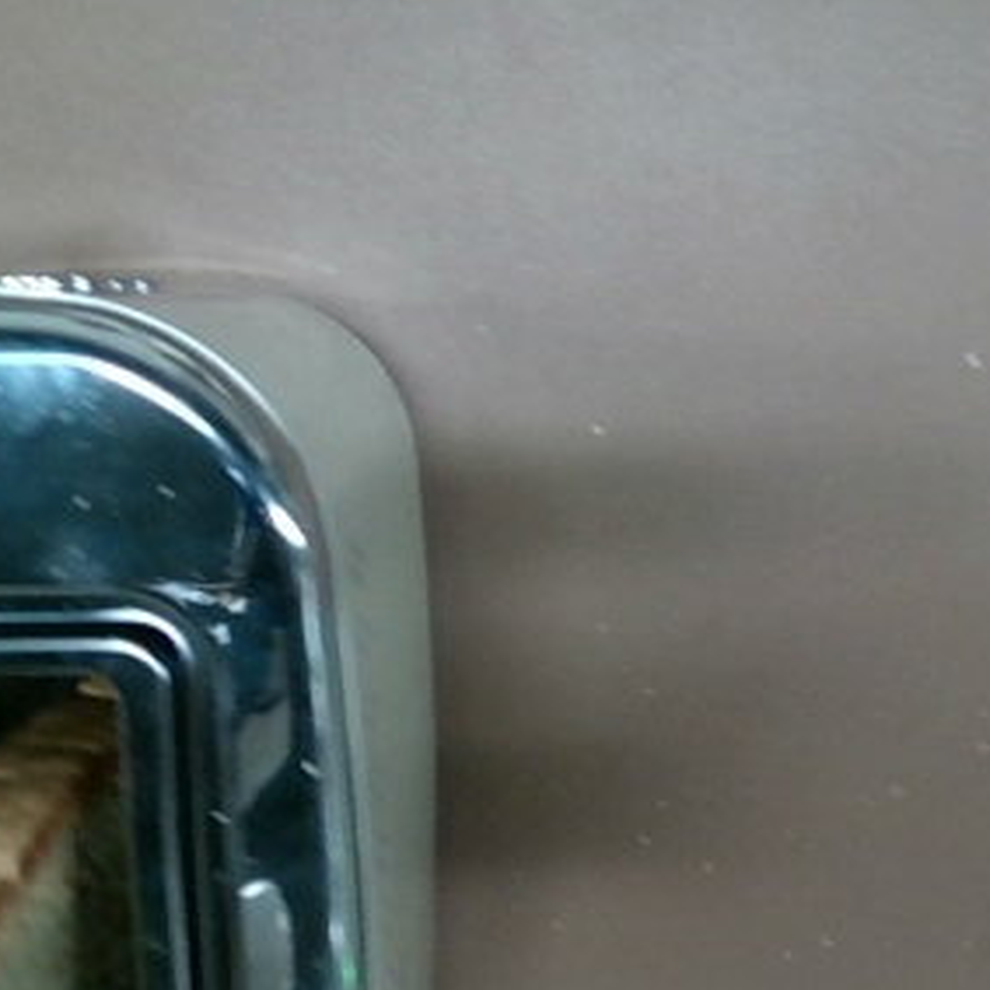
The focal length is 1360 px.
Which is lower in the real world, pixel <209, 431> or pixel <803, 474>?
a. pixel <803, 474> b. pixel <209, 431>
a
